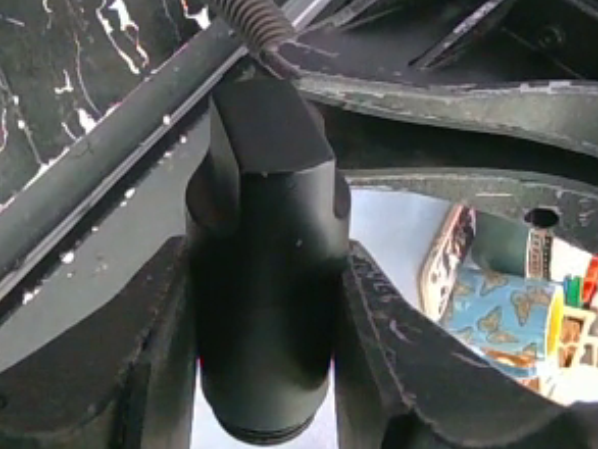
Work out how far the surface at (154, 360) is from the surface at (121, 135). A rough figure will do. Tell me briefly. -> Roughly 0.33 m.
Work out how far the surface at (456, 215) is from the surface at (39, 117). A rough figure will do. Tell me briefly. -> Roughly 0.60 m.
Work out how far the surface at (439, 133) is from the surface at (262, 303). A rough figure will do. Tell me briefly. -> Roughly 0.10 m.
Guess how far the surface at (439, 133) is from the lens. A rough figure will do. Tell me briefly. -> The surface at (439, 133) sits about 0.20 m away.
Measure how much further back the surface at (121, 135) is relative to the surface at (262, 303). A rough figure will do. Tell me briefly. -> It's 0.29 m farther away.
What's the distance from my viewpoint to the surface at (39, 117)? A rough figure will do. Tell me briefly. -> Around 0.35 m.
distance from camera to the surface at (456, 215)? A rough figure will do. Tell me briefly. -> It's roughly 0.88 m from the lens.
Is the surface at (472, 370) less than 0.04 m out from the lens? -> No
